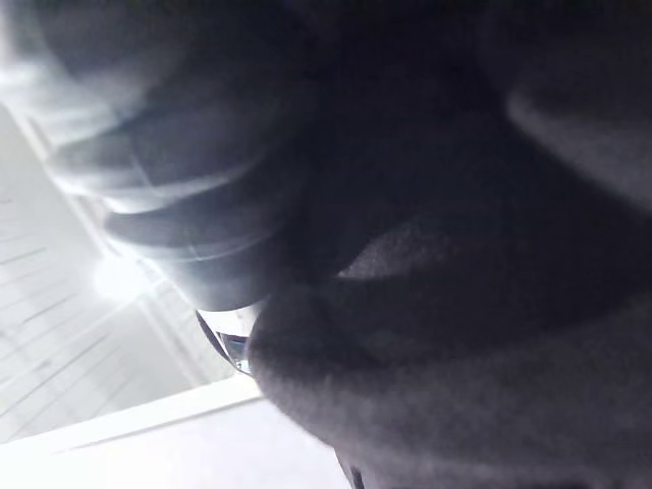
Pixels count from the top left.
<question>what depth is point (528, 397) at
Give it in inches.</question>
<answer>Roughly 3 inches.</answer>
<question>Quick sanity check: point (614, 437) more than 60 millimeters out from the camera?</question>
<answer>yep</answer>
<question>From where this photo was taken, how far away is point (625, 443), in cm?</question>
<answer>Its depth is about 8 centimeters.</answer>
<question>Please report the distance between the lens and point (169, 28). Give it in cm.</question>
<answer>Point (169, 28) sits about 6 centimeters away.</answer>
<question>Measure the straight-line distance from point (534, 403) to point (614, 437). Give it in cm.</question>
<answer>My estimate is 3 centimeters.</answer>
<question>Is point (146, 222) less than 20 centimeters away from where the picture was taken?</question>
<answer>yep</answer>
